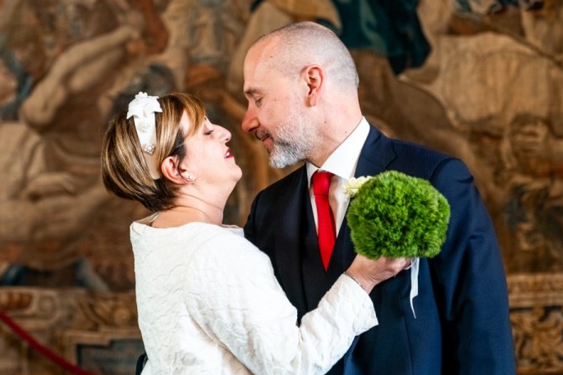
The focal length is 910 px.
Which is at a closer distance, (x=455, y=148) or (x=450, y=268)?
(x=450, y=268)

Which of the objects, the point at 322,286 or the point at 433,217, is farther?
the point at 322,286

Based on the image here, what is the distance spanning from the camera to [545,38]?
9.20 metres

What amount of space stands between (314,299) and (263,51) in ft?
3.44

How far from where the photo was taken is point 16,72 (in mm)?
9712

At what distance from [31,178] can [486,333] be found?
7.30 meters

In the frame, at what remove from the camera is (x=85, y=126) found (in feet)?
31.7

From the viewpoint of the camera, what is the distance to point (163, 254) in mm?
3175

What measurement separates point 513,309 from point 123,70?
4.69m

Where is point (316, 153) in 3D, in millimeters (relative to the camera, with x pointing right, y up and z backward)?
(141, 140, -3704)

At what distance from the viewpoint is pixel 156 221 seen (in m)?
3.37

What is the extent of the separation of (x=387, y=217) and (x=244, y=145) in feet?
21.7

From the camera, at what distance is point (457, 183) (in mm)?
3311

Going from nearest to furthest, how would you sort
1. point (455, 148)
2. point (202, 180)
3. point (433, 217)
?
point (433, 217) < point (202, 180) < point (455, 148)

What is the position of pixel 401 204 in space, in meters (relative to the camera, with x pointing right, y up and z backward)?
(0.38, -0.05, -2.88)

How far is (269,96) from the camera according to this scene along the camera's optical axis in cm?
375

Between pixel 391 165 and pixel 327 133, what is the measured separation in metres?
0.33

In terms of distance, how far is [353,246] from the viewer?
133 inches

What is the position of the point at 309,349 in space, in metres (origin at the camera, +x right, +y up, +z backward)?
(0.09, -0.53, -3.00)

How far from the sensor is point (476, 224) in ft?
10.7

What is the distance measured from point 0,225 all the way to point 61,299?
3.43ft

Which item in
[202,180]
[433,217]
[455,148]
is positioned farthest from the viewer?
[455,148]

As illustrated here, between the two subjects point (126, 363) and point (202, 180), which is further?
point (126, 363)
